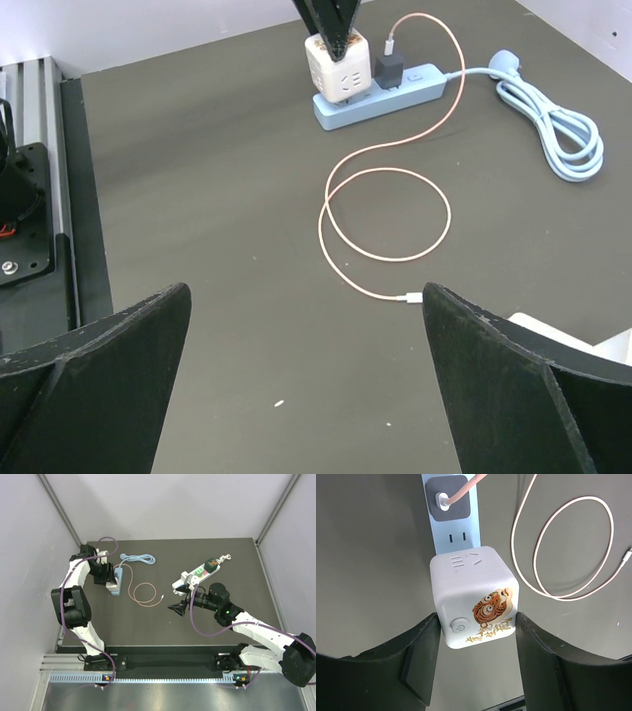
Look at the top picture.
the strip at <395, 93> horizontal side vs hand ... Right.
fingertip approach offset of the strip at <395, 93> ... 36.8 centimetres.
